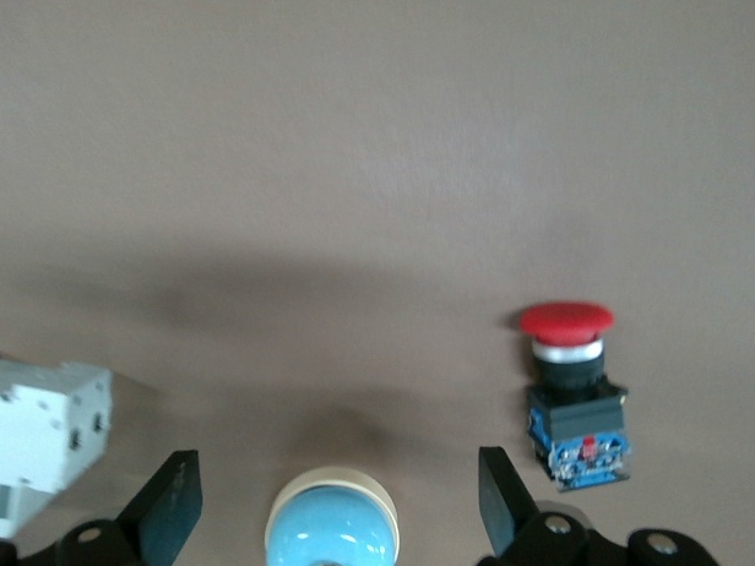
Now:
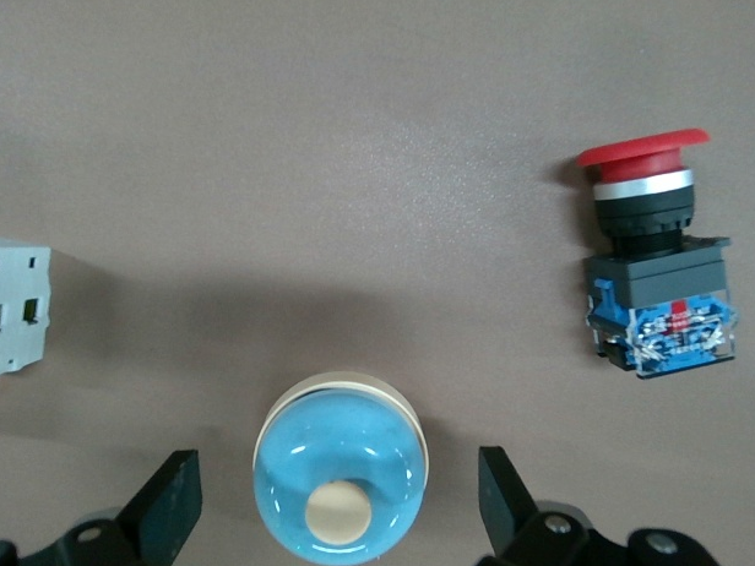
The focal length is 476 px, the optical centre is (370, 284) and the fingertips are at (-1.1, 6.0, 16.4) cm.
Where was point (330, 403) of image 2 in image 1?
[326, 501]
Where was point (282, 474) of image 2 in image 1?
[289, 555]
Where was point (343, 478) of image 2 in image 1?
[334, 562]
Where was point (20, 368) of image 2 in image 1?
[88, 464]
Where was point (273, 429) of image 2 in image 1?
[282, 517]
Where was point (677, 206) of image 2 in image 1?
[589, 368]
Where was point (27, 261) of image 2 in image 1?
[95, 386]
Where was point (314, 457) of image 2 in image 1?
[313, 544]
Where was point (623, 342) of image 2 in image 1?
[547, 463]
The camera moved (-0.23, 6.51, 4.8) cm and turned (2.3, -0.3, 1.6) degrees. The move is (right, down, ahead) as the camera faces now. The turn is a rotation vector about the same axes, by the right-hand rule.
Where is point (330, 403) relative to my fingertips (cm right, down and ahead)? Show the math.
Same point in image 1: (326, 501)
Lens distortion: small
With the camera's turn undone = (326, 501) rotated by (-2.3, 0.3, -1.6) degrees = (334, 526)
Shift in y = 526 - 403 = 123 px
Pixels from centre = 526 - 284 = 242 px
Depth = (focal length * move down - pixels from centre * move ahead) / shift = (476 * 6.51 - 242 * 4.8) / 123 = (3098.76 - 1161.6) / 123 = 1937.16 / 123 = 15.7 cm
Right of the camera = (x - centre x) * depth / focal length = (330 - 370) * 15.7 / 476 = -1.3 cm
Down from the camera = (y - centre y) * depth / focal length = (403 - 284) * 15.7 / 476 = 3.9 cm
Offset = (right, down, depth) - fingertips = (-1.3, 3.9, 15.7) - (-1.1, 6.0, 16.4) = (-0.2, -2.1, -0.7) cm
Between the fingers? no
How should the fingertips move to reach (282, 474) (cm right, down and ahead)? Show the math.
Same point in image 1: (289, 555)
Lens distortion: small
With the camera's turn undone = (289, 555) rotated by (-2.3, 0.3, -1.6) degrees = (298, 583)
Shift in y = 583 - 474 = 109 px
Pixels from centre = 583 - 284 = 299 px
Depth = (focal length * move down - pixels from centre * move ahead) / shift = (476 * 6.51 - 299 * 4.8) / 109 = (3098.76 - 1435.2) / 109 = 1663.56 / 109 = 15.3 cm
Right of the camera = (x - centre x) * depth / focal length = (282 - 370) * 15.3 / 476 = -2.8 cm
Down from the camera = (y - centre y) * depth / focal length = (474 - 284) * 15.3 / 476 = 6.1 cm
Offset = (right, down, depth) - fingertips = (-2.8, 6.1, 15.3) - (-1.1, 6.0, 16.4) = (-1.7, 0.1, -1.1) cm
Between the fingers? yes
